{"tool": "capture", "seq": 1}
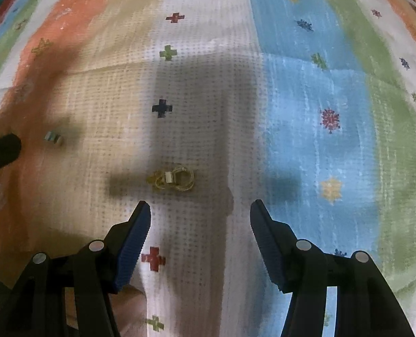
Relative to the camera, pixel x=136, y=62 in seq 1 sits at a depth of 16.6 centimeters.
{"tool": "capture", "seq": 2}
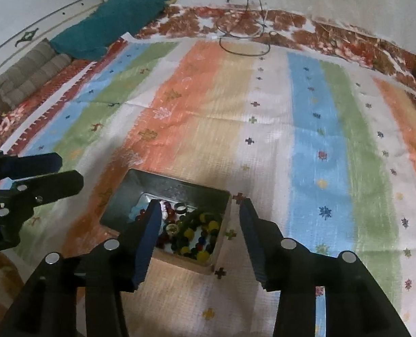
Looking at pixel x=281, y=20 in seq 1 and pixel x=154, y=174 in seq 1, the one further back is pixel x=281, y=20 in seq 1.
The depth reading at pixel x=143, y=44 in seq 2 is 67.8 centimeters.
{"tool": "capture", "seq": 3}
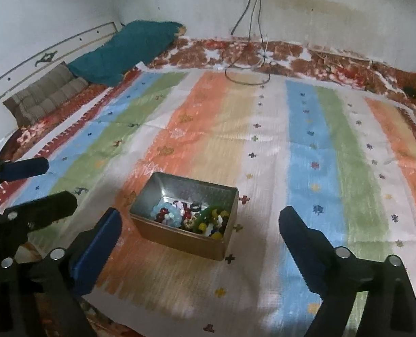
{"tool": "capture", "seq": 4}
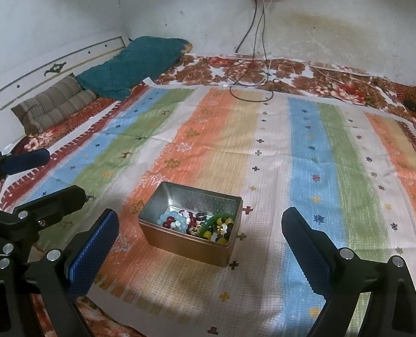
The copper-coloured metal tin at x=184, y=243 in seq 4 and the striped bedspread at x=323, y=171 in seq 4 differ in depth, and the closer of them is the copper-coloured metal tin.
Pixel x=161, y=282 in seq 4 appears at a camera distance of 26.8 centimeters.
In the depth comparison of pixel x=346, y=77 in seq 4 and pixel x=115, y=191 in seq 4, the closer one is pixel x=115, y=191 in seq 4.
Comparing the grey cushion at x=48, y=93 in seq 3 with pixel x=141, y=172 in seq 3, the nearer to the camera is pixel x=141, y=172 in seq 3.
